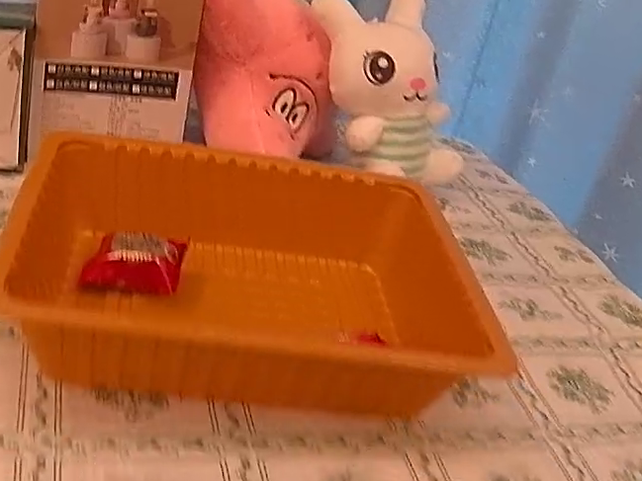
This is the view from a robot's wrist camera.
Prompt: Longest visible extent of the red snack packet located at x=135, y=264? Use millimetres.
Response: Best guess, 58 millimetres.

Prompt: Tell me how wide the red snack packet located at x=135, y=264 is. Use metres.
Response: Close to 0.038 metres.

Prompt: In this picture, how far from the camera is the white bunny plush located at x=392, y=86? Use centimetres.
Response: Maybe 59.5 centimetres.

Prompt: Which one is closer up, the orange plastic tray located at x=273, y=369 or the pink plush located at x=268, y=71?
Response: The orange plastic tray, it seems.

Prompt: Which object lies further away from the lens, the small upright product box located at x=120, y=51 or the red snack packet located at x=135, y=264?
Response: That would be the small upright product box.

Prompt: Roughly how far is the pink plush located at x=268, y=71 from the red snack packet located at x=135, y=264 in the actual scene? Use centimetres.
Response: Estimated: 26.1 centimetres.

